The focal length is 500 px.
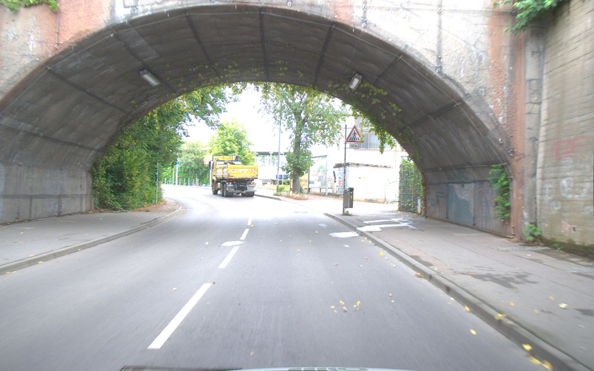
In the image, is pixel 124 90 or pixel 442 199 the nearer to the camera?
pixel 124 90

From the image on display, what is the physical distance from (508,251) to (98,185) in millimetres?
16549

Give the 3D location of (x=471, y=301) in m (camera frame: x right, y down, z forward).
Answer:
(2.23, 1.50, 6.59)

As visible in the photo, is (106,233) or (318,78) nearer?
(106,233)

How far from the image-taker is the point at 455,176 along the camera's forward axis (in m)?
17.3

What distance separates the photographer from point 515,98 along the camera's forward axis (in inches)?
495

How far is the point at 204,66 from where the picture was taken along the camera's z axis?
17.6 metres

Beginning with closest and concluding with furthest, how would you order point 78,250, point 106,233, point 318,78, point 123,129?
point 78,250 → point 106,233 → point 318,78 → point 123,129

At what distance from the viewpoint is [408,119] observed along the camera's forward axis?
17.6 m

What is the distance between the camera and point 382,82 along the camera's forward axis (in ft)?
51.9

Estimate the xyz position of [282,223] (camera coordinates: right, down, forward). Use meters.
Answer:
(-0.73, 1.47, 18.73)

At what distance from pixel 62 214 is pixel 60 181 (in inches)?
45.2

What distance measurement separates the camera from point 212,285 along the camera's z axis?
7.54 meters

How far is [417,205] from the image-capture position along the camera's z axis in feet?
74.8

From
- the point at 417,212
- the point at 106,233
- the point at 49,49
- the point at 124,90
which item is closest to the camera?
the point at 49,49

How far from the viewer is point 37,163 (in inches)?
631

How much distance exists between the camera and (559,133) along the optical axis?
1124cm

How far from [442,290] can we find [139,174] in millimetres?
19618

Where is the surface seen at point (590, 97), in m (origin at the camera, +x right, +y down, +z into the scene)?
(5.86, -1.65, 10.15)

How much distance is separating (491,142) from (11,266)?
11.1 meters

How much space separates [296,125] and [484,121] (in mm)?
25423

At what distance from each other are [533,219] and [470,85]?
348cm

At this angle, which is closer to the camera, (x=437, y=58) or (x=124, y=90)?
(x=437, y=58)
